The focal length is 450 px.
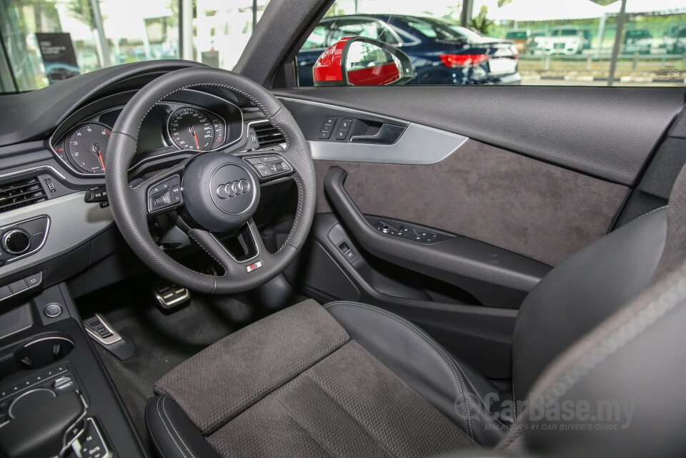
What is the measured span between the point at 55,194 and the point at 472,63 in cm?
138

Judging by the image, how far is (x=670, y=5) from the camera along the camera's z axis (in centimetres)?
122

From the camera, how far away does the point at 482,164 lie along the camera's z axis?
4.58 ft

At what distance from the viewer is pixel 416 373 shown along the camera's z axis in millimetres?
1113

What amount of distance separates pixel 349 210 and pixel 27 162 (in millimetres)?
1001

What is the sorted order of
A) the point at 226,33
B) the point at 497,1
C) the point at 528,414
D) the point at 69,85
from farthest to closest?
the point at 226,33 → the point at 497,1 → the point at 69,85 → the point at 528,414

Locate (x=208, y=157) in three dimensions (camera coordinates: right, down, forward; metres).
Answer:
(-0.34, -0.18, 1.16)

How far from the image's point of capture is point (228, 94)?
60.9 inches

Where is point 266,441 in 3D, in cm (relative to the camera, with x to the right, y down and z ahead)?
(-16, 45, 95)

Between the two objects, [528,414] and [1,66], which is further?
[1,66]

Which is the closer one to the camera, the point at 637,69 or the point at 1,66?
the point at 637,69

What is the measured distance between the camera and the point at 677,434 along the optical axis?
0.34m

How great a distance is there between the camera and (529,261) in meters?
1.39

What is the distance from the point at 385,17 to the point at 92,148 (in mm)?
1108

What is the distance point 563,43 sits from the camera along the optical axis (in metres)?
1.48

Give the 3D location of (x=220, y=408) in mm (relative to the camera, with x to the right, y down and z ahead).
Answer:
(-272, 399, 1007)

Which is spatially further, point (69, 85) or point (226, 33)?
point (226, 33)

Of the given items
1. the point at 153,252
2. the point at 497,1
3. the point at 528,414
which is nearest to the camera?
the point at 528,414

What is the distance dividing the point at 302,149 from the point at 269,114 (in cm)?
14

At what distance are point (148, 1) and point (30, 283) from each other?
421cm

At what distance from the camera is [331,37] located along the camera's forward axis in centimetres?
175

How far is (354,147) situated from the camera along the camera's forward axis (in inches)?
65.6

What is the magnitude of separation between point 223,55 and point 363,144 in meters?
0.97
